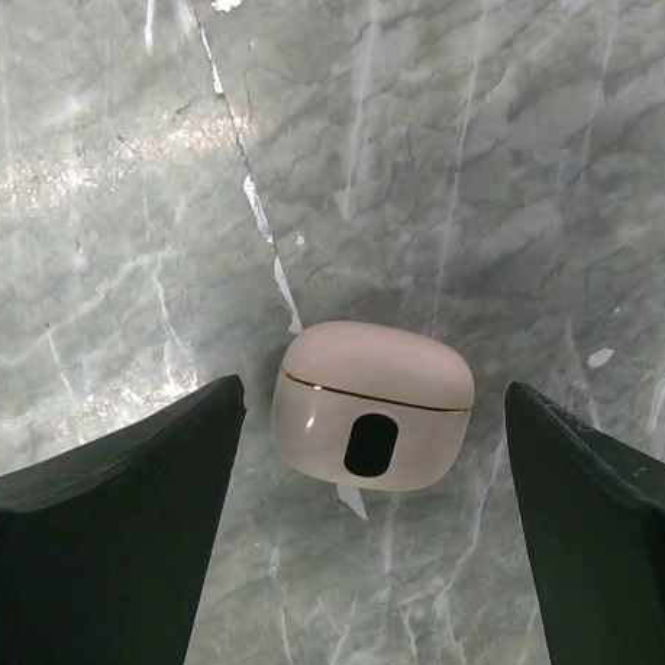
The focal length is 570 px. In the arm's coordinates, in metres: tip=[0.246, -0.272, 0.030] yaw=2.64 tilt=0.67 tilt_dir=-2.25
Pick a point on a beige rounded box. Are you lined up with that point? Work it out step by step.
Beige rounded box: at (373, 403)
Going straight down, the gripper lands at: (372, 394)
Gap right in the picture ≈ 0.000 m
Gap up in the picture ≈ -0.001 m
Picture right, in the arm's axes = (cos(yaw), sin(yaw)) = (cos(2.64), sin(2.64)) = (-0.877, 0.481)
Picture up, in the arm's axes = (-sin(yaw), cos(yaw)) = (-0.481, -0.877)
Move = gap right × picture right + gap up × picture up = 0.000 × (-0.877, 0.481) + (-0.001) × (-0.481, -0.877) = (0.000, 0.001) m
New position = tip + move = (0.246, -0.272) + (0.000, 0.001) = (0.246, -0.271) m
Distance to move = √(0.000² + 0.001²) = 0.001 m
Lined up (within 0.02 m)? 0.001 < 0.02, so yes
